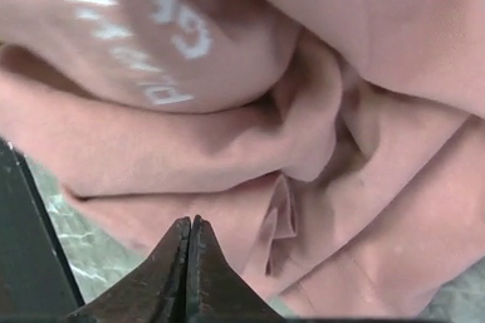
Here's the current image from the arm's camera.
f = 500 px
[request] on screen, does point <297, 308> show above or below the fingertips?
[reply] Below.
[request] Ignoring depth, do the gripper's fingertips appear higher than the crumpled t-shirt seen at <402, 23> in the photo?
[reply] No.
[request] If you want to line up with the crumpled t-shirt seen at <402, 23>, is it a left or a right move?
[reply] Right.
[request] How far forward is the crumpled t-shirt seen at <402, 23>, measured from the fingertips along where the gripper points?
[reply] 6.2 cm.
